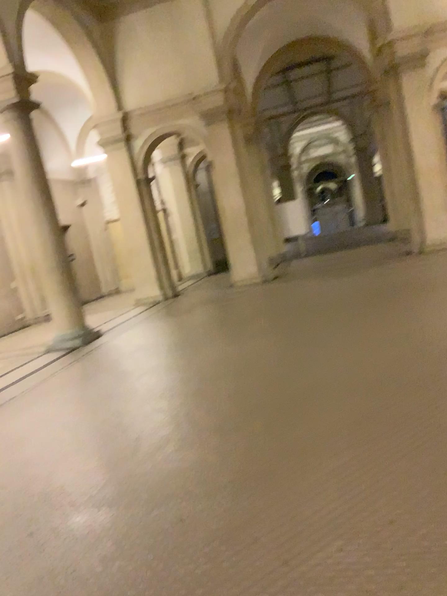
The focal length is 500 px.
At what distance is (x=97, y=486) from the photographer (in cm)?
322

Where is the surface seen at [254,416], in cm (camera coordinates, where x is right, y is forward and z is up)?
(24, 385, -97)

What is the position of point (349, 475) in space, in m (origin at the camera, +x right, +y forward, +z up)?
(0.70, 2.74, -1.01)

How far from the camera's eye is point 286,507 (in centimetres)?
255

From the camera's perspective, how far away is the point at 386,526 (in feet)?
7.36

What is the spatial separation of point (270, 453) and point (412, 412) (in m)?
1.02

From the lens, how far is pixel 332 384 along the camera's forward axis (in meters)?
4.19

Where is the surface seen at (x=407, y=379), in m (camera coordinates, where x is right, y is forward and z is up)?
(1.47, 3.94, -0.70)

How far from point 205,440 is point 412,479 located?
1.52 meters

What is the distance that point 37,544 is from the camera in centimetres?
270

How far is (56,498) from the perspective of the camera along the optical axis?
3.19 metres

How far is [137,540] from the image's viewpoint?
2535mm

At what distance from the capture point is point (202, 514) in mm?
2645

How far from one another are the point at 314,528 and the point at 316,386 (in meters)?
1.94

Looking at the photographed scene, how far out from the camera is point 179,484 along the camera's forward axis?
3031mm
